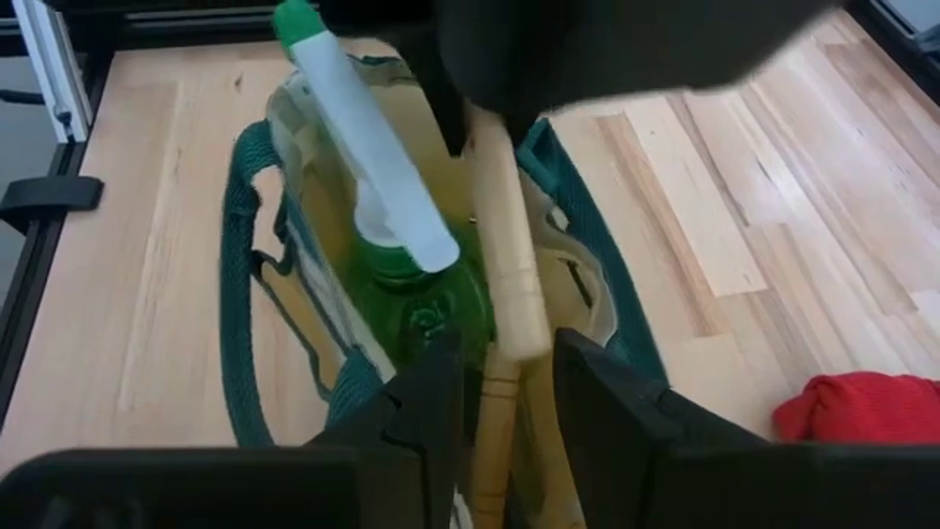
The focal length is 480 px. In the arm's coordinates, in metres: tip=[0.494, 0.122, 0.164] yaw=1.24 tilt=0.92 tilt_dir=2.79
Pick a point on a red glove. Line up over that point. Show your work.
Red glove: at (862, 406)
Where the gripper would land: (476, 473)
Gap right in the picture ≈ 0.195 m
Gap up in the picture ≈ 0.026 m
Picture right, in the arm's axes = (cos(yaw), sin(yaw)) = (cos(1.24), sin(1.24)) = (0.325, 0.946)
Picture up, in the arm's axes = (-sin(yaw), cos(yaw)) = (-0.946, 0.325)
Move = gap right × picture right + gap up × picture up = 0.195 × (0.325, 0.946) + 0.026 × (-0.946, 0.325) = (0.039, 0.193) m
Goal = tip + move = (0.494, 0.122) + (0.039, 0.193) = (0.533, 0.315) m
Distance to move = √(0.039² + 0.193²) = 0.197 m
Lined up before the move (within 0.02 m)? 0.197 ≥ 0.02, so no
